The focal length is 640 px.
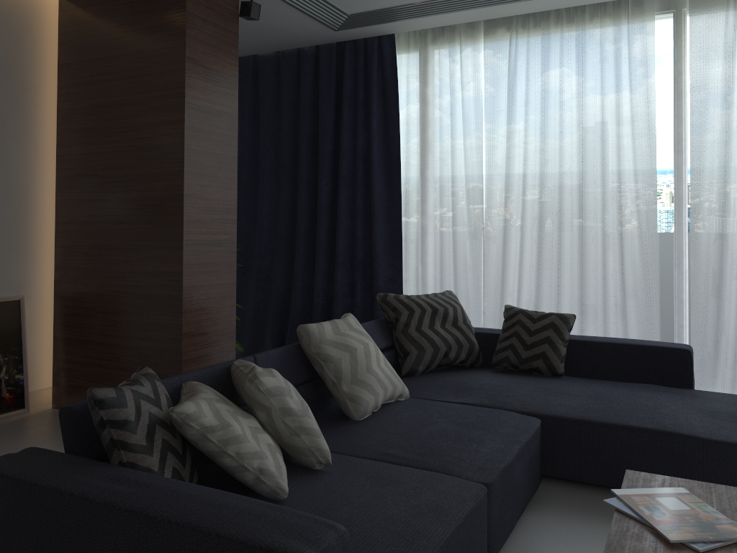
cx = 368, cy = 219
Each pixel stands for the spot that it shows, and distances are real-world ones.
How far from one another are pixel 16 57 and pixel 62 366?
6.19 feet

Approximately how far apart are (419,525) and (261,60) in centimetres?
424

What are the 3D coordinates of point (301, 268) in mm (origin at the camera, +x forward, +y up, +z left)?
(4988, -386, 528)

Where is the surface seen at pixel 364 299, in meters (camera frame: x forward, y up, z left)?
(4.81, -0.61, 0.03)

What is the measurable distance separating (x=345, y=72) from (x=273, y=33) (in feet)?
1.98

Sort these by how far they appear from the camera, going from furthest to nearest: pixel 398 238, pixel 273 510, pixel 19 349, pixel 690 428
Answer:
1. pixel 398 238
2. pixel 19 349
3. pixel 690 428
4. pixel 273 510

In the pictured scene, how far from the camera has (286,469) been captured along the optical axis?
6.75ft

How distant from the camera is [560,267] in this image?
13.7 feet

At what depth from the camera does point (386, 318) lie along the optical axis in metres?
3.57

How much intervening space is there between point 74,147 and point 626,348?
11.1ft

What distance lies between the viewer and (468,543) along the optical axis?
1796 mm

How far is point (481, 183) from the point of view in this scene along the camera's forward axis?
4450 millimetres

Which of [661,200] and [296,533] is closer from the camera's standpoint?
[296,533]

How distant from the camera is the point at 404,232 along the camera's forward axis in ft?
15.4

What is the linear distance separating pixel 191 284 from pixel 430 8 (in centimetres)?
230

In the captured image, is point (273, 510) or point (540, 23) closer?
point (273, 510)

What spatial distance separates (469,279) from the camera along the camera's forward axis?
450 cm

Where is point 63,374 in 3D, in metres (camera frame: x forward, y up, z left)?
(3.86, -0.94, 1.85)

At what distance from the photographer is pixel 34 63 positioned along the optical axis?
3935 millimetres

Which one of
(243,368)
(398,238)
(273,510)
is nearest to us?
(273,510)

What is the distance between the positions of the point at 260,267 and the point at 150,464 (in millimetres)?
3591

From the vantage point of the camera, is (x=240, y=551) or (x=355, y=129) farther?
(x=355, y=129)

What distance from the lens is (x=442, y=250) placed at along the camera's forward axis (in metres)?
4.56
